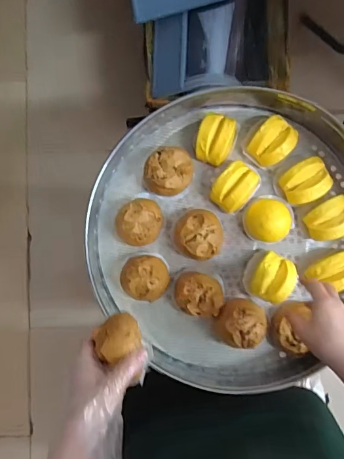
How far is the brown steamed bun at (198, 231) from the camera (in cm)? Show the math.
Endpoints: (198, 208), (198, 260)
Physical span: about 9.4 cm
Span in the image = 260 - 208 = 52 px
Focal length: about 380 px
Distance = focal length * physical span / span in the image = 380 * 9.4 / 52 = 68.7 cm
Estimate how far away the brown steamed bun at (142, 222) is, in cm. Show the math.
Endpoints: (114, 221), (163, 221)
Physical span: about 9.0 cm
Span in the image = 163 - 114 = 49 px
Distance = focal length * physical span / span in the image = 380 * 9.0 / 49 = 69.8 cm
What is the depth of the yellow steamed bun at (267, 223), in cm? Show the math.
Endpoints: (242, 220), (292, 220)
Physical span: about 9.1 cm
Span in the image = 292 - 242 = 50 px
Distance = focal length * physical span / span in the image = 380 * 9.1 / 50 = 69.2 cm
